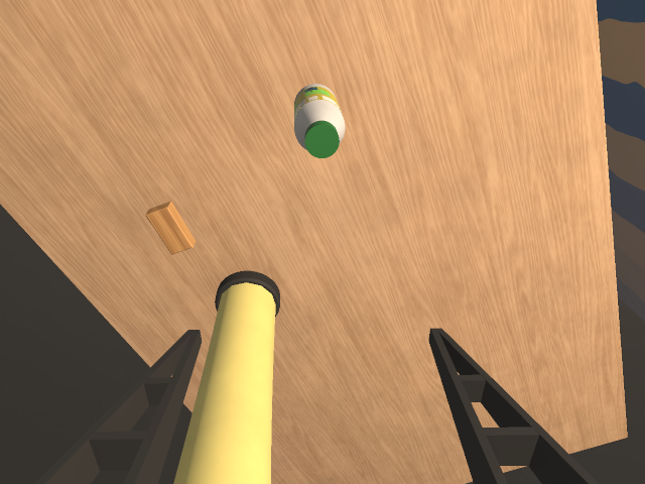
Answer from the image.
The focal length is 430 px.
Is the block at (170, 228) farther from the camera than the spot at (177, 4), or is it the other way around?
The block at (170, 228).
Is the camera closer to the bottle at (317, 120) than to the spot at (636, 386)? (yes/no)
Yes.
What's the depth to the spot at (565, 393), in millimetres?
~765 millimetres.
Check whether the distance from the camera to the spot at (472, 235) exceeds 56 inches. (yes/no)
No.
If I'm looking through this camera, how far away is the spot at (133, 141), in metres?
~0.492 metres.
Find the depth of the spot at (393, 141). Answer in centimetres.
~51.0 centimetres.
